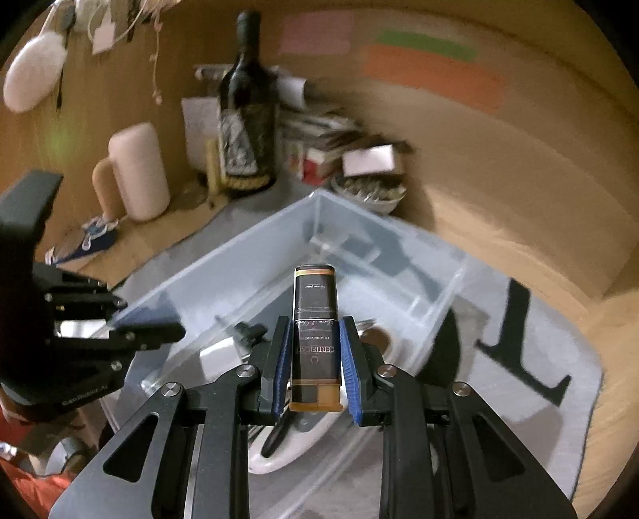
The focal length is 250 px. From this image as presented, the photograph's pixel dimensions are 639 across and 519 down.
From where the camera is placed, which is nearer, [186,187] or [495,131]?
[495,131]

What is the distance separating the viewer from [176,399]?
0.196 feet

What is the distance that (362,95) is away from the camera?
0.320m

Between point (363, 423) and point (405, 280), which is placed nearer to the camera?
point (363, 423)

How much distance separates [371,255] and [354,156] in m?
0.159

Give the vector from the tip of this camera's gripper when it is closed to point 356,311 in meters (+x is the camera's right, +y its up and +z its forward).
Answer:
(0.042, -0.009, 0.108)

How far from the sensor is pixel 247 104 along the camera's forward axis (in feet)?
0.786

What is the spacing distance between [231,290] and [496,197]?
1.217ft

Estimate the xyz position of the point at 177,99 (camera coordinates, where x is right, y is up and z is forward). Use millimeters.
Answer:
(-235, 290, 310)

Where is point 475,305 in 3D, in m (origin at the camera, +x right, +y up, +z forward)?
(0.196, -0.048, 0.246)

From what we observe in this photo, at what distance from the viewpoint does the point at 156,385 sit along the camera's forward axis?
16.4 cm

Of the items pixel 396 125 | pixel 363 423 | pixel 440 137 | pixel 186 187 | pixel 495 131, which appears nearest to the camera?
pixel 363 423

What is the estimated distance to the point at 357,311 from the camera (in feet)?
0.780

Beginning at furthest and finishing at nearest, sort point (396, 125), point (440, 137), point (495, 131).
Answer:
point (396, 125)
point (440, 137)
point (495, 131)

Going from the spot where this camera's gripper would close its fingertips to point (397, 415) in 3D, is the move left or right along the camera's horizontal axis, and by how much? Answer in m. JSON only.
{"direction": "right", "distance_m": 0.023}

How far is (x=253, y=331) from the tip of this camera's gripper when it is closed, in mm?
76

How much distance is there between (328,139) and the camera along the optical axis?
0.297 meters

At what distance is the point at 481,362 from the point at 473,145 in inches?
11.12

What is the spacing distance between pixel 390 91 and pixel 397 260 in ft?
0.881

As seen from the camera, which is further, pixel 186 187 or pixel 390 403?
pixel 186 187

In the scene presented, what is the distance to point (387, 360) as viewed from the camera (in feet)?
0.545

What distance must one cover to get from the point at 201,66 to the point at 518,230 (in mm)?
575

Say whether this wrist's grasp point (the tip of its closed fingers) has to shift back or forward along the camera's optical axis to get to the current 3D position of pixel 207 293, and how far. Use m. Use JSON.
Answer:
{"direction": "forward", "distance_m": 0.062}

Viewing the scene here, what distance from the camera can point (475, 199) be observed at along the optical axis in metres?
0.304

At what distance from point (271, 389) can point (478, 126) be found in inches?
14.77

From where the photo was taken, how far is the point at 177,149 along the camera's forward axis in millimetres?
370

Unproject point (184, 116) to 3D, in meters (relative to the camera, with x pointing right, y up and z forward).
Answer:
(-0.230, 0.267, 0.340)
